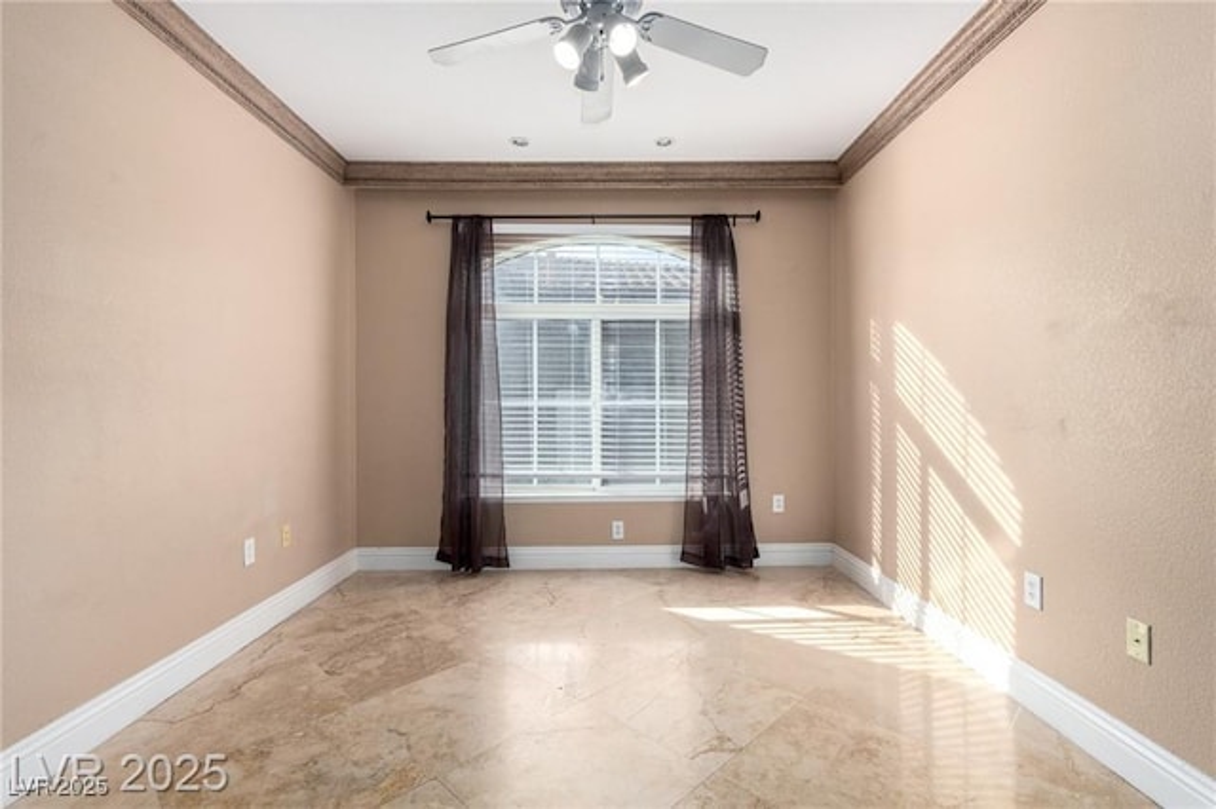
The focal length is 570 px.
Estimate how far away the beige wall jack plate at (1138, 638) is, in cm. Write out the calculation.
Opposite edges: (1138, 620), (1138, 662)
Actual size ≈ 12.5 cm
Size in the image = 662 - 620 = 42 px
Depth = focal length * actual size / size in the image = 570 * 12.5 / 42 = 169.6 cm
